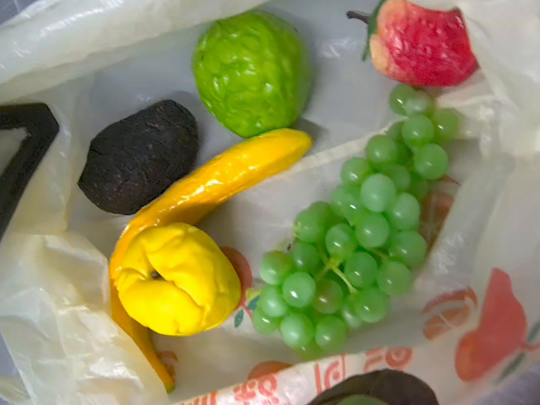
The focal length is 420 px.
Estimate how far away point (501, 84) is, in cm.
18.4
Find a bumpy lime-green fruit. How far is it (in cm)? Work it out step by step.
Location: (252, 72)
Opposite edges: (196, 88), (308, 59)
Span in the image = √((308 − 196)² + (88 − 59)²) = 116 px
True span ≈ 7.3 cm
Distance from the camera = focal length × true span ÷ span in the image = 420 × 7.3 ÷ 116 = 26.4 cm
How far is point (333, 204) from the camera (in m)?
0.25
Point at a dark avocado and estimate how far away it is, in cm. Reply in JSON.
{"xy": [137, 157], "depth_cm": 27.4}
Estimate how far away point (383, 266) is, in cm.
22.9
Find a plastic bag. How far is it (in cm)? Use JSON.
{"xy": [538, 105], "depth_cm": 17.2}
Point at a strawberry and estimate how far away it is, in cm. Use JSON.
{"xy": [419, 50], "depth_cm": 25.6}
